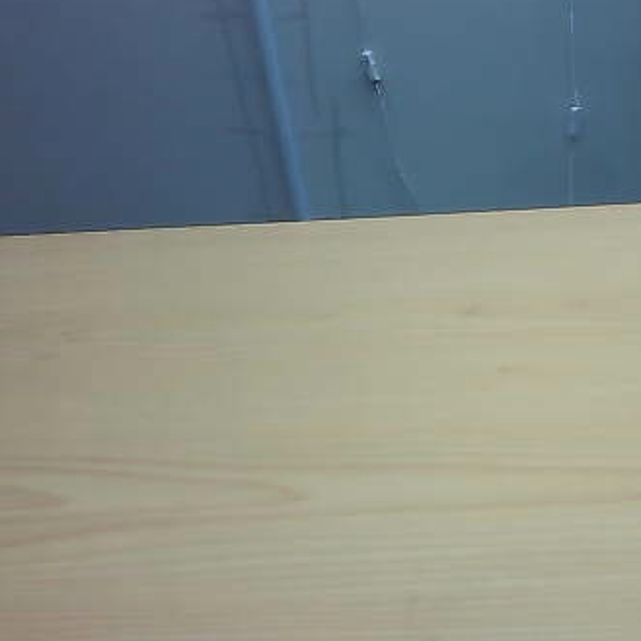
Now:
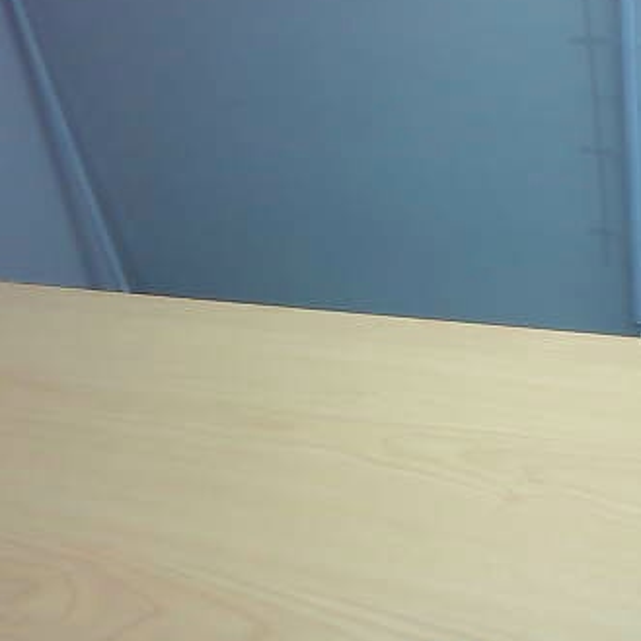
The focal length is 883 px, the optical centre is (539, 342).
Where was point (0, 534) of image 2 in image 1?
out of view
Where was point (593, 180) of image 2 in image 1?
[247, 160]
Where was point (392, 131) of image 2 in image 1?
[9, 121]
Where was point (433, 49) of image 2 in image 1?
[45, 28]
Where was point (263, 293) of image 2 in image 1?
out of view
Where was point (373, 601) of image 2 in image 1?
out of view
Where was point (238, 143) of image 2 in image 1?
out of view
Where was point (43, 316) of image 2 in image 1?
out of view
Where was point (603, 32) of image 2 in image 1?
[233, 4]
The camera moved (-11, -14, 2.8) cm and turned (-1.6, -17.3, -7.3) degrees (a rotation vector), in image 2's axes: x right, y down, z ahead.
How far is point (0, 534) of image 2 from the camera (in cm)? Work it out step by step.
In image 1: out of view, so can't triangulate
Depth ≈ 60.7 cm
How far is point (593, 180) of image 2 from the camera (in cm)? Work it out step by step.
In image 1: (247, 160)
Lens distortion: small
With the camera's turn undone = (247, 160) rotated by (1.6, 17.3, 7.3) degrees = (548, 126)
Disparity in y = 126 − 180 = -54 px
Pixels from centre = 126 − 342 = -216 px
Depth = (focal length × move down − pixels from centre × move ahead) ÷ disparity = (883 × (-14) − (-216) × 2.8) ÷ (-54) = (-12362 − (-604.8)) ÷ (-54) = -11757.2 ÷ (-54) = 217.7 cm
